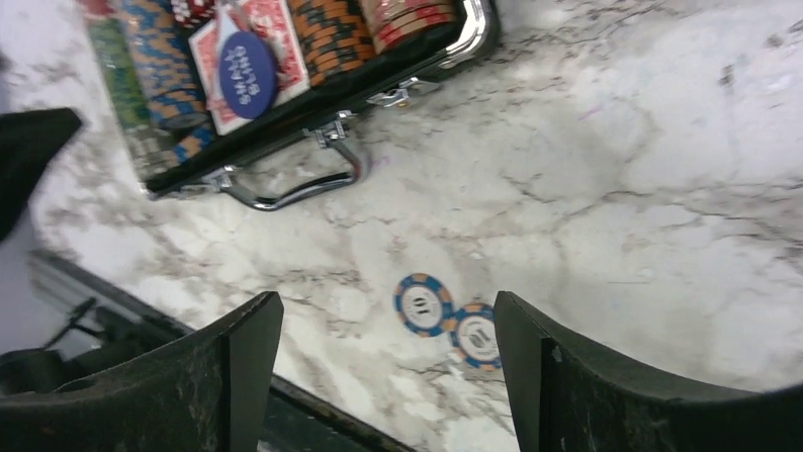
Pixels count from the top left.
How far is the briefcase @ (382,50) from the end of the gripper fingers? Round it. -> 11 cm.
